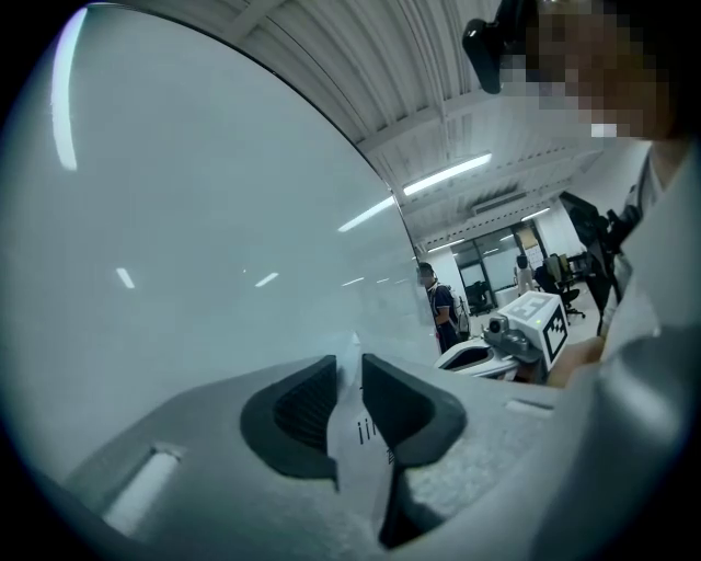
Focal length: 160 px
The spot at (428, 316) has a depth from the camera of 0.47 m.
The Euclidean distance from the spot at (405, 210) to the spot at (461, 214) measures 1.73 m.
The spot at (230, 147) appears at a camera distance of 0.09 m.
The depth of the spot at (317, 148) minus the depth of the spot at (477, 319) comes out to -3.98 m.
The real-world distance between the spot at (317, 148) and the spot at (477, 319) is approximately 5.70 m.
